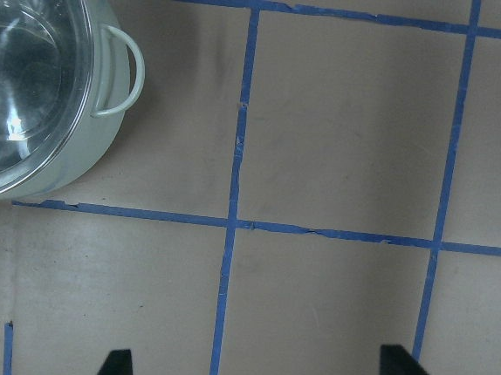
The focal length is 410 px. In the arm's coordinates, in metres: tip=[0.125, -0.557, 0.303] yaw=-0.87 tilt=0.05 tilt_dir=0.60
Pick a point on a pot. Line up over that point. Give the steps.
Pot: at (38, 93)
Where the gripper would land: (233, 244)
Error right in the picture ~ -0.189 m
Error up in the picture ~ 0.161 m
Picture right, in the arm's axes = (cos(yaw), sin(yaw)) = (cos(-0.87), sin(-0.87)) = (0.645, -0.764)
Picture up, in the arm's axes = (-sin(yaw), cos(yaw)) = (0.764, 0.645)
Move = error right * picture right + error up * picture up = -0.189 * (0.645, -0.764) + 0.161 * (0.764, 0.645) = (0.001, 0.248) m
New position = tip + move = (0.125, -0.557) + (0.001, 0.248) = (0.126, -0.309) m
Length of the move = sqrt(0.001**2 + 0.248**2) = 0.248 m
Lined up before the move (within 0.02 m)? 0.248 >= 0.02, so no
